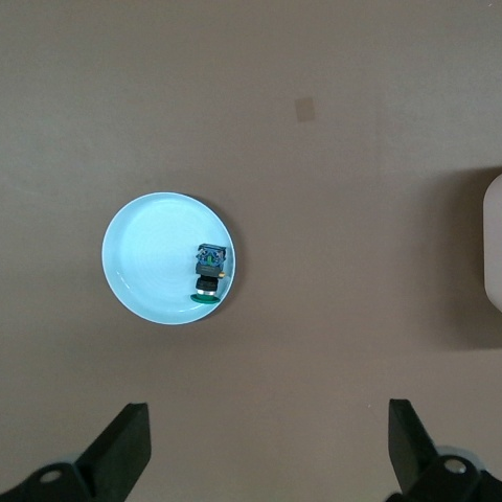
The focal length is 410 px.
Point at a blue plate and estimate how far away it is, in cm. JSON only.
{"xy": [136, 261], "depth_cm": 57.0}
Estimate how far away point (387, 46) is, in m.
0.52
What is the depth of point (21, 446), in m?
0.63
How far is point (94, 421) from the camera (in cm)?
61.8
